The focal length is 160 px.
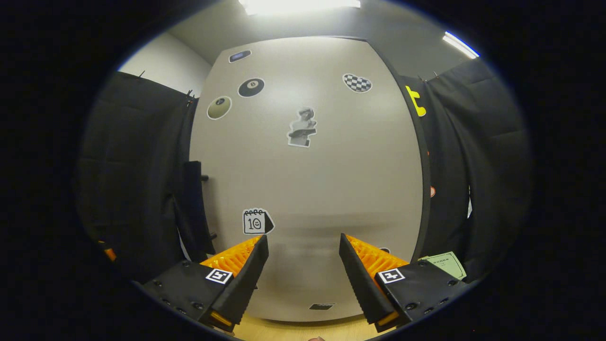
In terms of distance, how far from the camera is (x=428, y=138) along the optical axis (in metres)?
0.63

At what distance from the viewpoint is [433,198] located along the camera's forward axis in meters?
0.60
